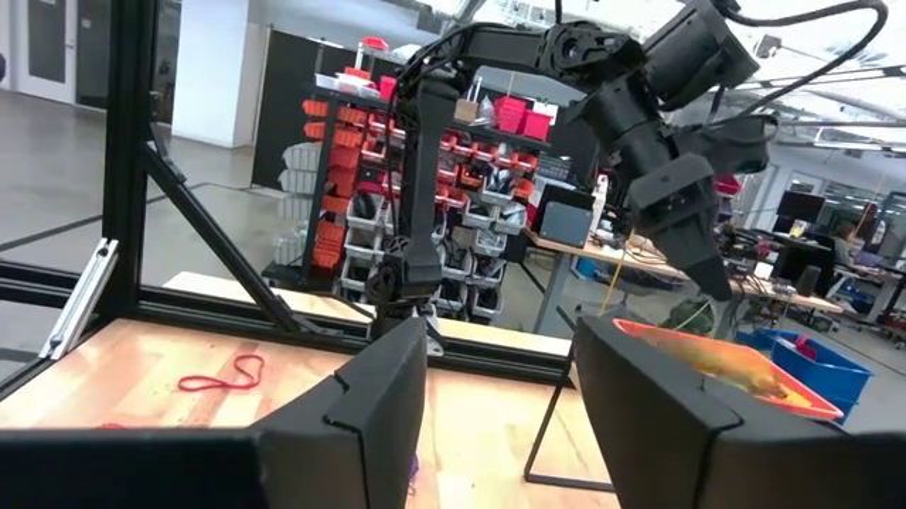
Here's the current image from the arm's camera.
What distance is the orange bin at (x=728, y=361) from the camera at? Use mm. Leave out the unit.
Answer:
435
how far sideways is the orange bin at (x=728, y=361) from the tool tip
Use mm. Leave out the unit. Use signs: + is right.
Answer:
249
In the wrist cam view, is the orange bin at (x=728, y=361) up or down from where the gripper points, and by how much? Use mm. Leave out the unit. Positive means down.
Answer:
190
